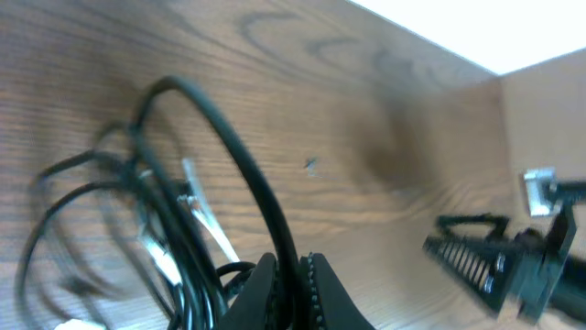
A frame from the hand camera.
closer one (the spot at pixel (491, 305), the spot at pixel (239, 62)) ... the spot at pixel (491, 305)
the spot at pixel (315, 278) camera distance ... 7.5cm
nearer of the spot at pixel (480, 80) and the spot at pixel (440, 259) ... the spot at pixel (440, 259)
the spot at pixel (491, 305) ↔ the spot at pixel (190, 188) distance ... 28.7cm
camera range to the spot at pixel (214, 211) ... 29.7cm
the spot at pixel (190, 188) camera depth ... 28.6cm
